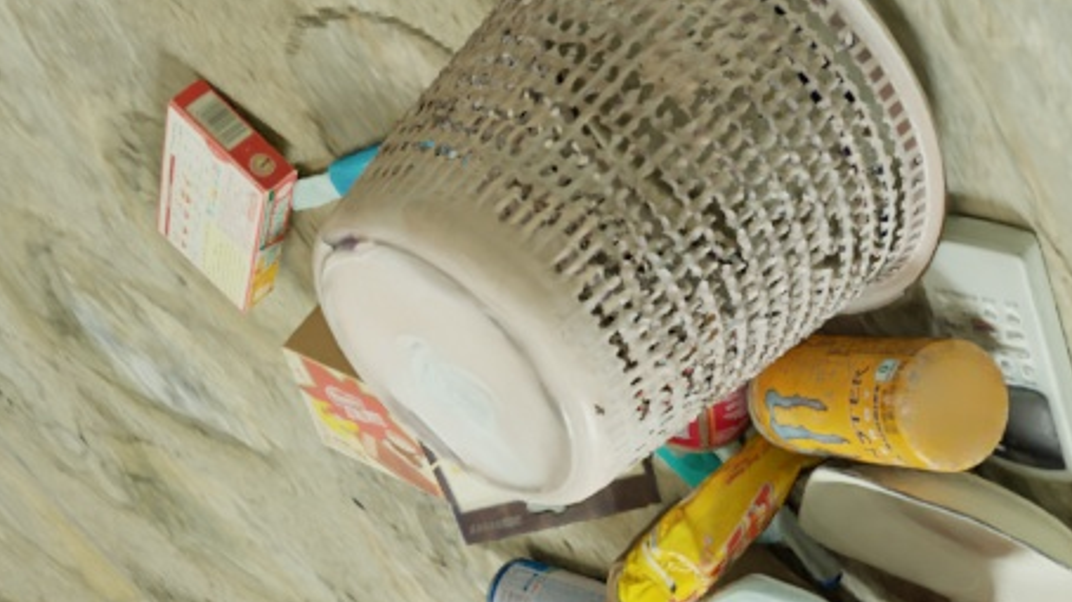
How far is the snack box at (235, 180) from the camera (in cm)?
126.0
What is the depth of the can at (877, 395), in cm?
99.5
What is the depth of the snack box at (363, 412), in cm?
126.0
